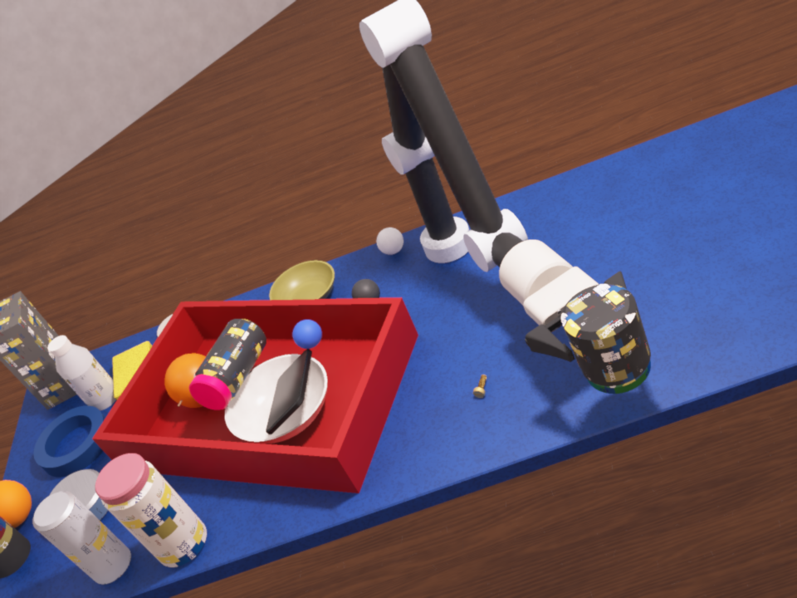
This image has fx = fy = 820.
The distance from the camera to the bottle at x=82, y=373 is 1.22 m.
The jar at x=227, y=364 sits 1.09 m from the camera.
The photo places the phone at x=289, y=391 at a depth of 1.06 m.
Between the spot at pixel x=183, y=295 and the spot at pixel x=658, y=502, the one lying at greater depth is the spot at pixel x=183, y=295.
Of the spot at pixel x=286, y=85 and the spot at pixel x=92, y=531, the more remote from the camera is the spot at pixel x=286, y=85.
